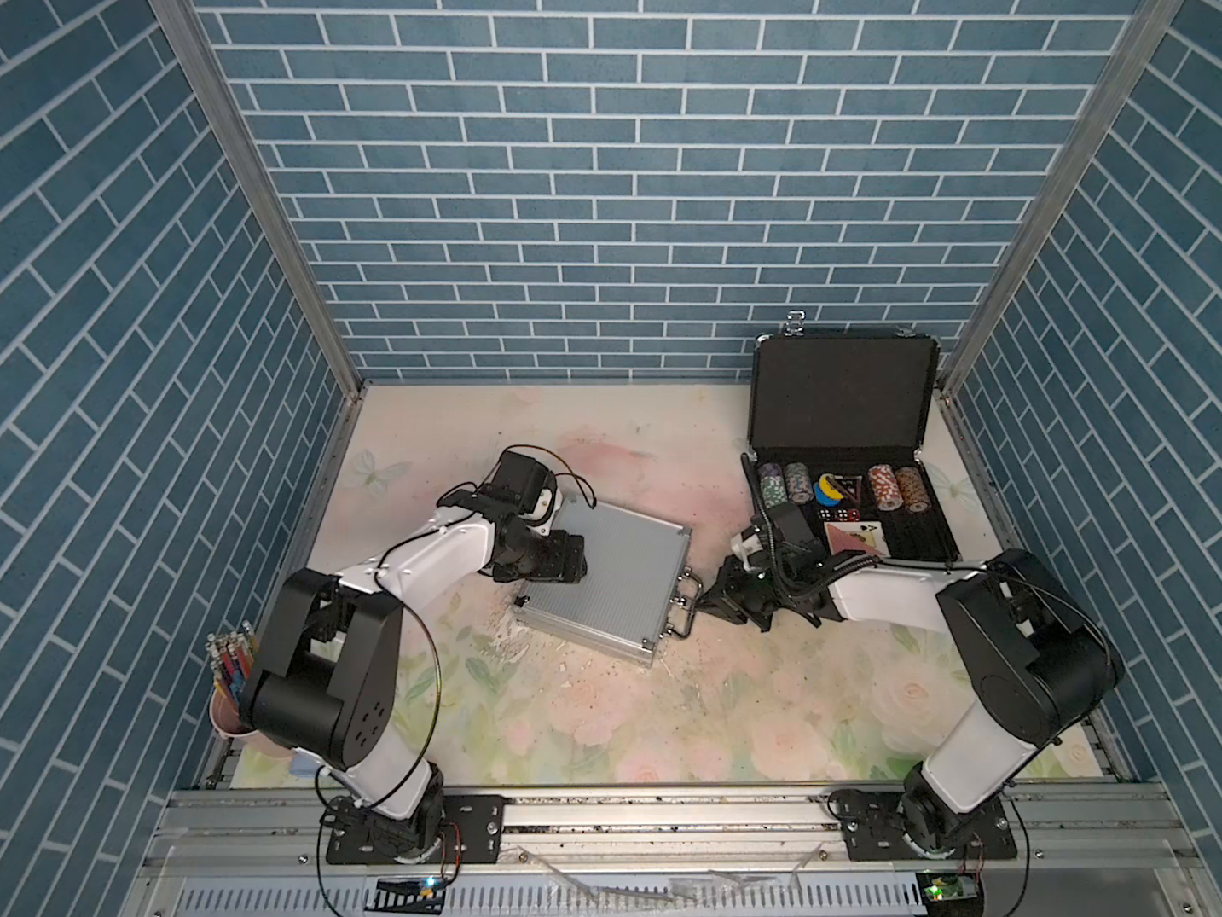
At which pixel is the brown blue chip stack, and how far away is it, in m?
(915, 496), 1.022 m
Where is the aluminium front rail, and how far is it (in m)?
(197, 837), 0.761 m
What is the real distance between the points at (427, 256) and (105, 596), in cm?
64.7
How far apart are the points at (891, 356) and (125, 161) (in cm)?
106.0
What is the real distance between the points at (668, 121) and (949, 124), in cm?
39.9
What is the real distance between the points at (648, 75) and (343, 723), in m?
0.823
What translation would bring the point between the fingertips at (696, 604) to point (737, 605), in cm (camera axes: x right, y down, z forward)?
4.5, -2.2, -8.9
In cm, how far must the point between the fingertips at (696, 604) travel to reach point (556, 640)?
21.0
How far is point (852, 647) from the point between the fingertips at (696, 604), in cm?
23.1
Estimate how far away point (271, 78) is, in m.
0.843
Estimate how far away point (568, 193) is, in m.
0.968
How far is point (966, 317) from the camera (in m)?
1.166
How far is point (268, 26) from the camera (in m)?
0.792
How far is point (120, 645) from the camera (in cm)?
69.3
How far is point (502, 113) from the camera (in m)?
0.876
